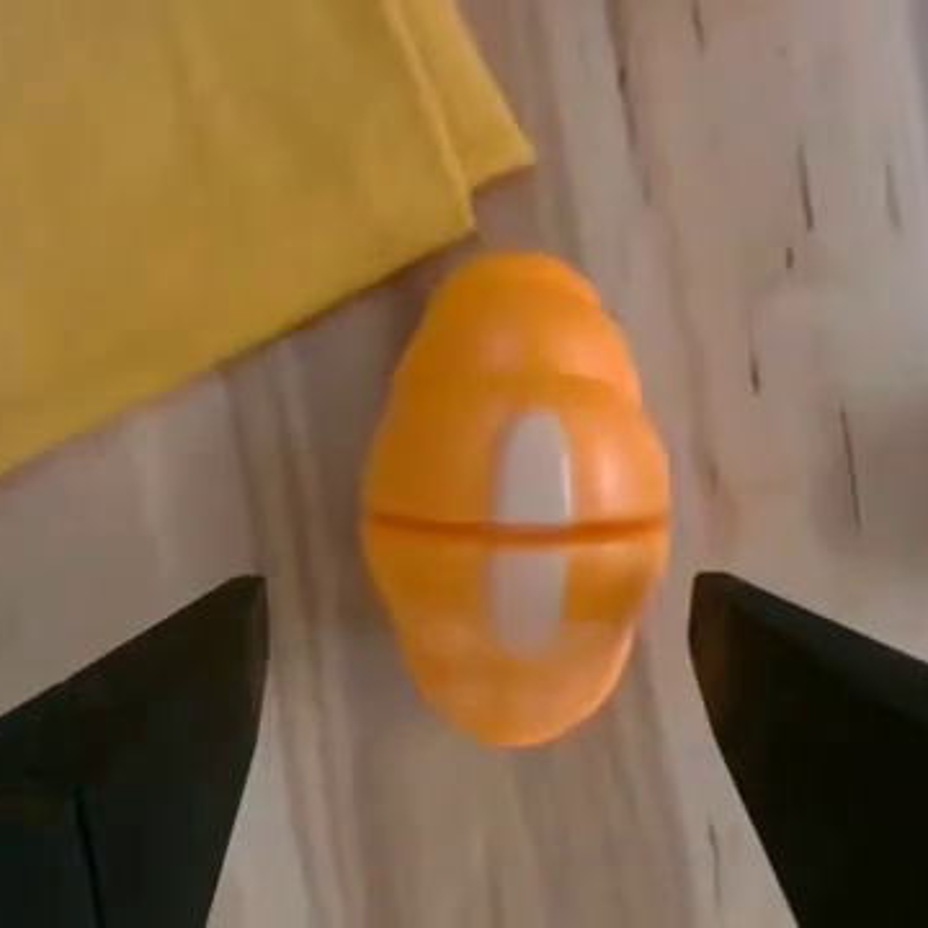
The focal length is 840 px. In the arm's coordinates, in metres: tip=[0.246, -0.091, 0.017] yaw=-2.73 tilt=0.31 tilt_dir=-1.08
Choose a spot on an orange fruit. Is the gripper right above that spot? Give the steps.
Orange fruit: at (516, 491)
Where the gripper would land: (492, 607)
Offset right in the picture ~ 0.003 m
Offset up in the picture ~ 0.016 m
Picture right, in the arm's axes = (cos(yaw), sin(yaw)) = (cos(-2.73), sin(-2.73)) = (-0.916, -0.400)
Picture up, in the arm's axes = (-sin(yaw), cos(yaw)) = (0.400, -0.916)
Move = offset right * picture right + offset up * picture up = 0.003 * (-0.916, -0.400) + 0.016 * (0.400, -0.916) = (0.004, -0.016) m
Target = tip + move = (0.246, -0.091) + (0.004, -0.016) = (0.250, -0.107) m
Length of the move = sqrt(0.004**2 + (-0.016)**2) = 0.016 m
Lined up (within 0.02 m)? 0.016 < 0.02, so yes
